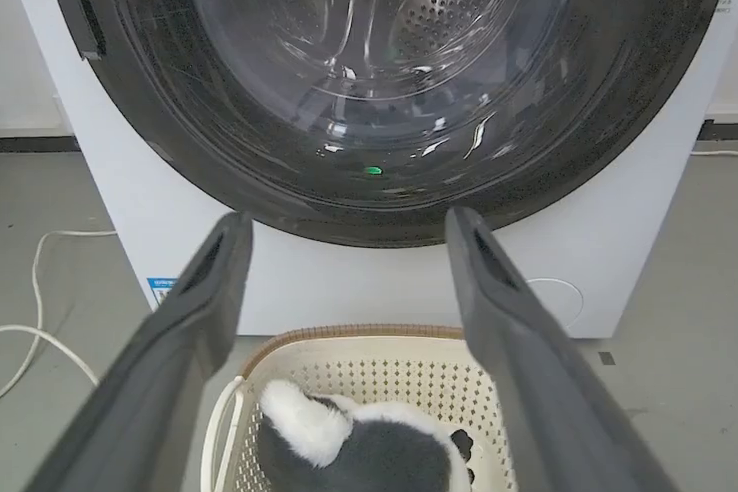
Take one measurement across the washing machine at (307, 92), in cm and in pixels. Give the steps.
True size ≈ 59.9 cm
Opposite edges: (58, 92), (712, 92)
Size in pixels = 712 − 58 = 654 px
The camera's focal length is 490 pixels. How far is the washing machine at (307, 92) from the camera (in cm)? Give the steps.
Depth = focal length × true size / size in pixels = 490 × 59.9 / 654 = 44.9 cm
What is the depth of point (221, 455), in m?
0.45
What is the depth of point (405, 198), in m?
0.46
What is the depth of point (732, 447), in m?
0.54
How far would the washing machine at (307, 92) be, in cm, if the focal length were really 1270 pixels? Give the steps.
Depth = focal length × true size / size in pixels = 1270 × 59.9 / 654 = 116.3 cm
